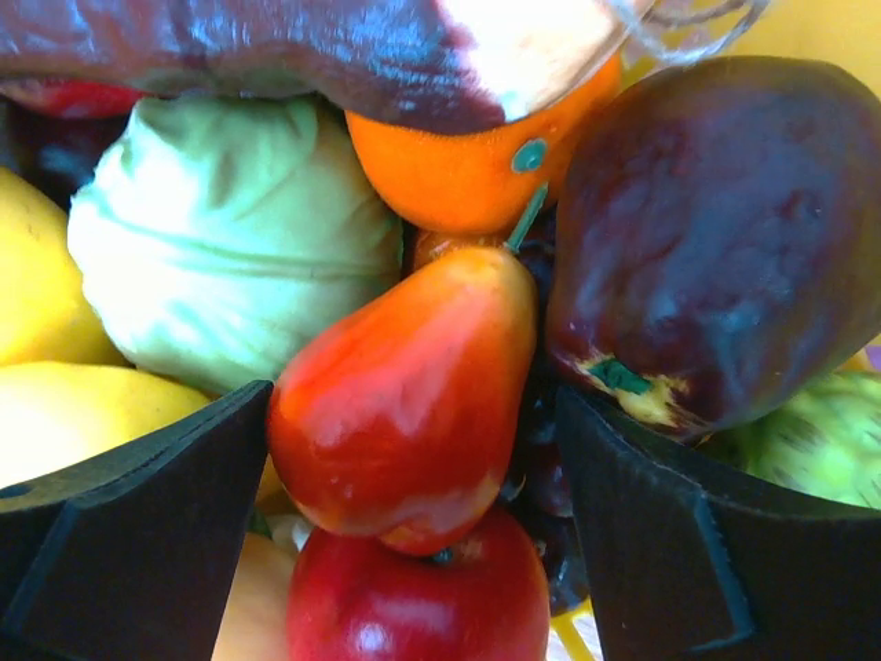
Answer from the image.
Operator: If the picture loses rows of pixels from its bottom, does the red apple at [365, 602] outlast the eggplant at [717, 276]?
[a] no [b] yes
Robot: a
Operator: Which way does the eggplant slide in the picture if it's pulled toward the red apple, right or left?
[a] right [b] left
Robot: b
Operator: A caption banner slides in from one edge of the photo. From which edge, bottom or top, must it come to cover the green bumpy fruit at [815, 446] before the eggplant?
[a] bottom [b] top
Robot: a
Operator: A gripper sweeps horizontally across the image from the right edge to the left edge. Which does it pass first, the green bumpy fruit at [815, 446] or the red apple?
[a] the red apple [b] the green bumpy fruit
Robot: b
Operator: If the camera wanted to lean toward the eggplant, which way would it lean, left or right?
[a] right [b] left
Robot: a
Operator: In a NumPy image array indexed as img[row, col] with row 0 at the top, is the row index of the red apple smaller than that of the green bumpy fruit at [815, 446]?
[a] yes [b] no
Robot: b
